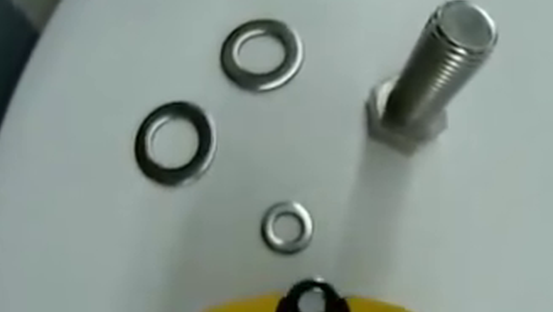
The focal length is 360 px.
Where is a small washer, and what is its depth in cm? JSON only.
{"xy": [255, 81], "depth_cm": 14.5}
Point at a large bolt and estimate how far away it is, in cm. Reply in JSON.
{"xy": [405, 110], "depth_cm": 11.8}
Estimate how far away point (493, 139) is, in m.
0.138
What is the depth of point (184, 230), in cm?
12.8
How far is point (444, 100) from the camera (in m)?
0.105
